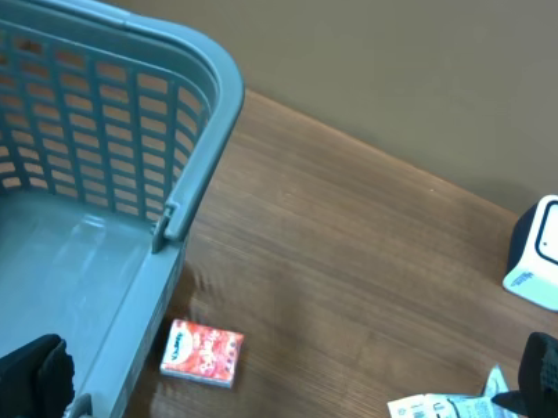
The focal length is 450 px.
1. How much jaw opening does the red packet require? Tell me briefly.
Measured across, the red packet comes to 7.0cm.
